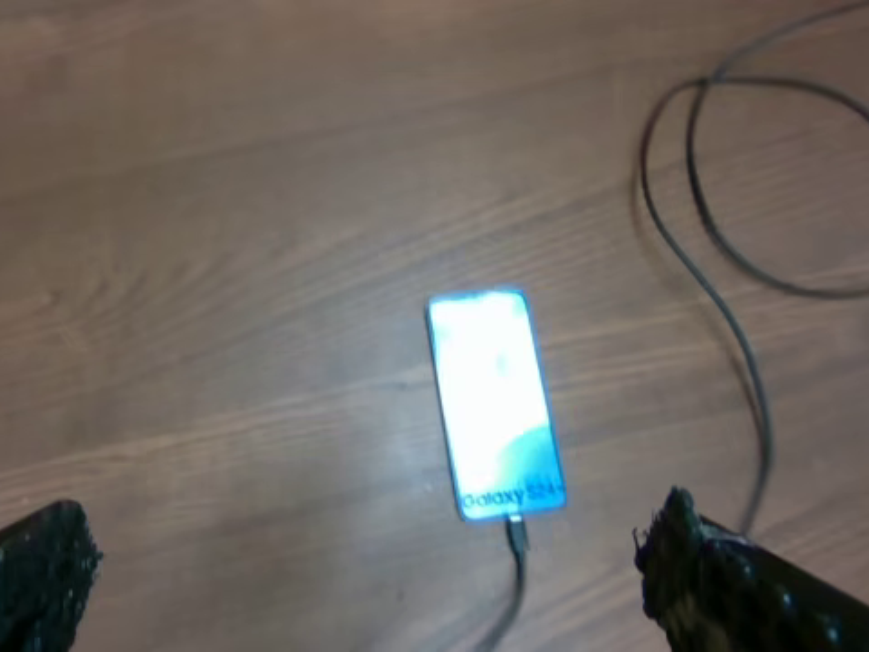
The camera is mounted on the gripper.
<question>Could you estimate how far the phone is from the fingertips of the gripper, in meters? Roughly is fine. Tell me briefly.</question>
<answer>0.34 metres away.</answer>
